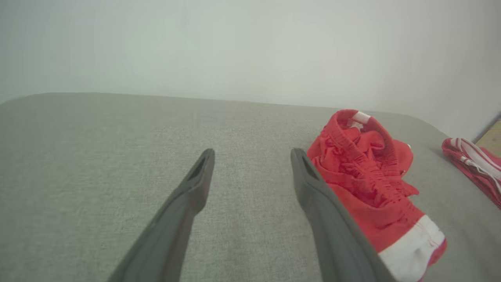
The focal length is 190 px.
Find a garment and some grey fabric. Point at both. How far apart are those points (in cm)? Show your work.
Garment: at (361, 159), depth ≈ 21.7 cm
Grey fabric: at (101, 150), depth ≈ 24.1 cm
Offset in the image plane ≈ 32.1 cm
Depth offset = 24.1 − 21.7 = 2.4 cm
Total distance = √(offset in the image plane² + depth offset²) = √(32.1² + 2.4²) = 32.2 cm
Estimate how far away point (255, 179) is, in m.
0.246
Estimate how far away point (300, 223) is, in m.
0.213
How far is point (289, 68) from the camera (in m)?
0.585
